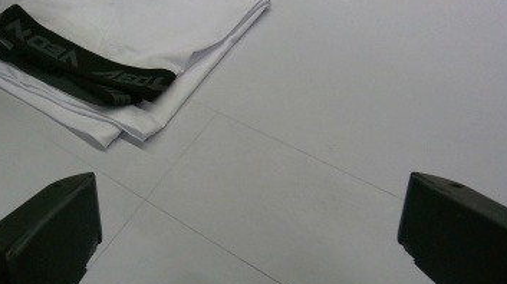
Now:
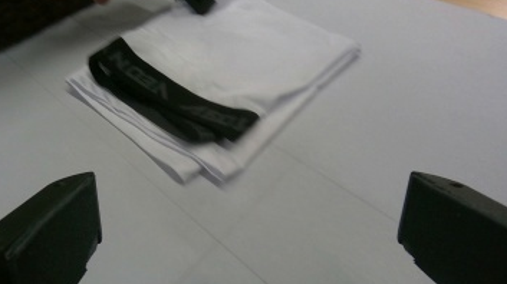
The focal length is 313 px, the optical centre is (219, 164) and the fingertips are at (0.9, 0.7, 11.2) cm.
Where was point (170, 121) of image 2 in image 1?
[84, 89]
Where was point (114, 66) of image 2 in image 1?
[13, 36]
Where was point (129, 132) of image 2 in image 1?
[42, 106]
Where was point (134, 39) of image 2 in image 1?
[33, 6]
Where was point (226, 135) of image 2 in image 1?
[144, 97]
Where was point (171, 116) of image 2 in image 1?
[84, 84]
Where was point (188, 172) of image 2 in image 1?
[108, 137]
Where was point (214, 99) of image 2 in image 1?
[129, 63]
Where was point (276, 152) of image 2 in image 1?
[196, 107]
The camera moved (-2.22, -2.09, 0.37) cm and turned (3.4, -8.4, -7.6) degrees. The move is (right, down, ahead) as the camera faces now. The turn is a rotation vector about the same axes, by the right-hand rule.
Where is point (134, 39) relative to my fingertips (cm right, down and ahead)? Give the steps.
Same point in image 1: (33, 6)
Lens distortion: small
Corrected for the turn = (33, 6) rotated by (-3.4, 8.4, 7.6) degrees = (113, 20)
Disparity in x = 113 - 134 = -21 px
Pixels from centre = 113 - 219 = -106 px
Depth = (focal length · move right - pixels from centre · move ahead) / disparity = (313 · (-2.22) - (-106) · 0.37) / (-21) = (-694.86 - (-39.22)) / (-21) = -655.64 / (-21) = 31.2 cm
Right of the camera = (x - centre x) · depth / focal length = (134 - 219) · 31.2 / 313 = -8.5 cm
Down from the camera = (y - centre y) · depth / focal length = (39 - 164) · 31.2 / 313 = -12.5 cm
Offset = (right, down, depth) - fingertips = (-8.5, -12.5, 31.2) - (0.9, 0.7, 11.2) = (-9.4, -13.2, 20.0) cm
Between the fingers? no
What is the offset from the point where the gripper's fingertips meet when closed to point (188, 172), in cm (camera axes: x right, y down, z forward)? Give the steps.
Same point in image 1: (108, 137)
Lens distortion: small
Corrected for the turn = (108, 137) rotated by (-3.4, 8.4, 7.6) degrees = (161, 145)
Disparity in x = 161 - 188 = -27 px
Pixels from centre = 161 - 219 = -58 px
Depth = (focal length · move right - pixels from centre · move ahead) / disparity = (313 · (-2.22) - (-58) · 0.37) / (-27) = (-694.86 - (-21.46)) / (-27) = -673.4 / (-27) = 24.9 cm
Right of the camera = (x - centre x) · depth / focal length = (188 - 219) · 24.9 / 313 = -2.5 cm
Down from the camera = (y - centre y) · depth / focal length = (172 - 164) · 24.9 / 313 = 0.6 cm
Offset = (right, down, depth) - fingertips = (-2.5, 0.6, 24.9) - (0.9, 0.7, 11.2) = (-3.4, -0.1, 13.7) cm
Between the fingers? no
